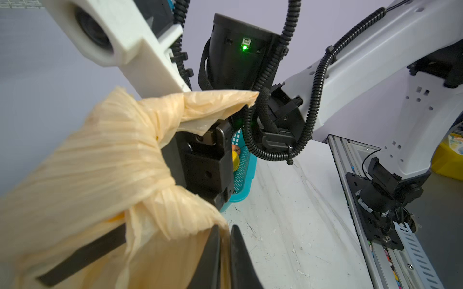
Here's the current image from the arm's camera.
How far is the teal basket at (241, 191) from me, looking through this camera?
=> 28.5 cm
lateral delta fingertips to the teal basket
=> 2.8 cm right
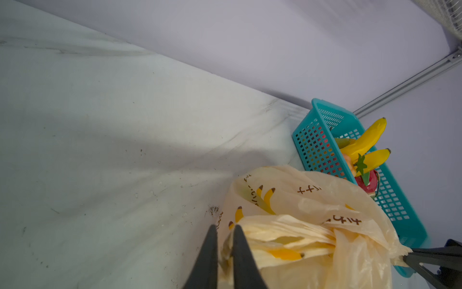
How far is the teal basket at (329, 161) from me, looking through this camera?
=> 36.4 cm
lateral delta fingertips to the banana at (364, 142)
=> 32.9 cm right
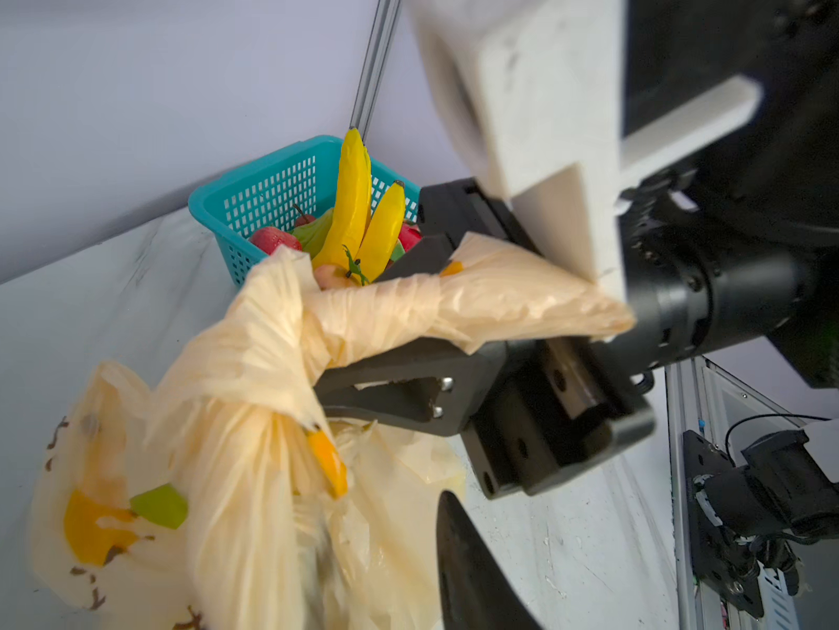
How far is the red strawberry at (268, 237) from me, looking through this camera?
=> 37.3 cm
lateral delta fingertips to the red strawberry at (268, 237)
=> 11.0 cm left
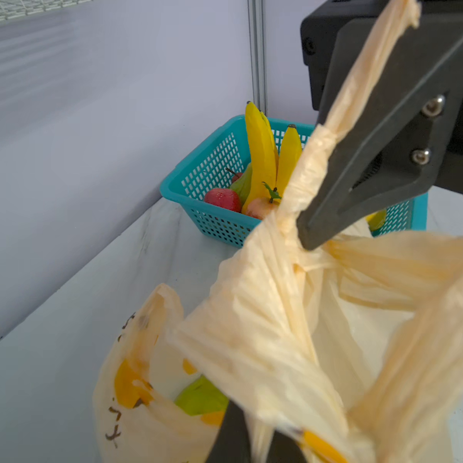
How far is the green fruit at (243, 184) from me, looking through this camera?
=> 44.4 cm
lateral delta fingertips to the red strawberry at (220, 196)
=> 5.4 cm left
